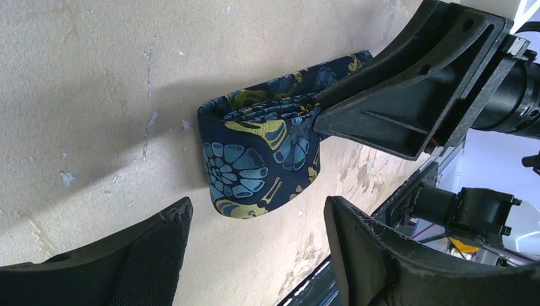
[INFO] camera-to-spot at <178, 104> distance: 18 centimetres
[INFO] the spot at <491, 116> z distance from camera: 20 centimetres
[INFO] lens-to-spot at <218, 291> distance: 25 centimetres
